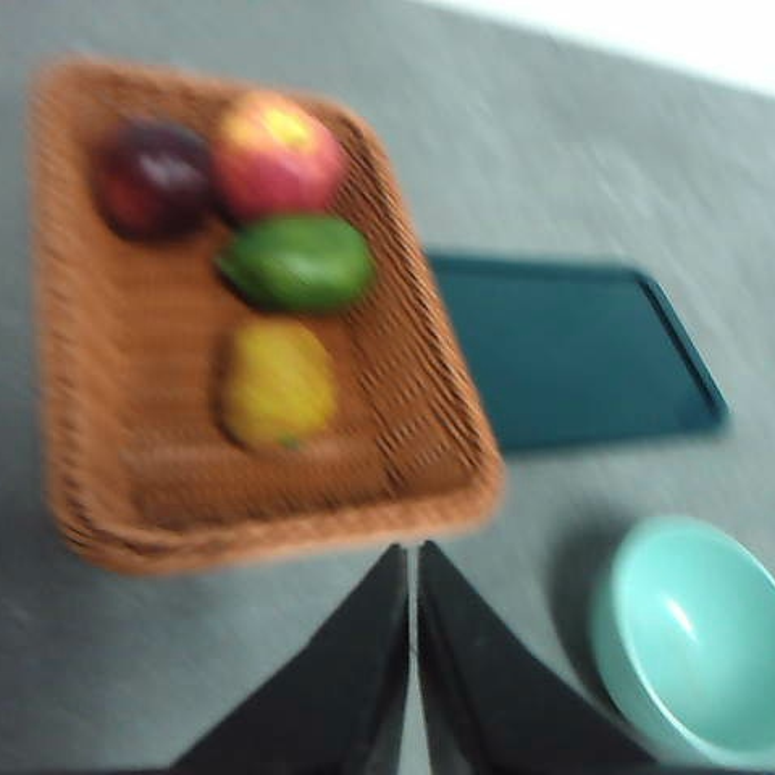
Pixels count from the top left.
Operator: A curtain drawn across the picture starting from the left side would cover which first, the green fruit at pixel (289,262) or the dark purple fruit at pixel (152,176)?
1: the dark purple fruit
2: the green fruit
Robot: 1
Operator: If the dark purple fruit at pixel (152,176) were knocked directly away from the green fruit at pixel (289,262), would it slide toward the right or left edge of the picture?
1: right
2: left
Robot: 2
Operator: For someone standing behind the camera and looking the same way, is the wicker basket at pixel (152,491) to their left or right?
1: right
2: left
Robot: 2
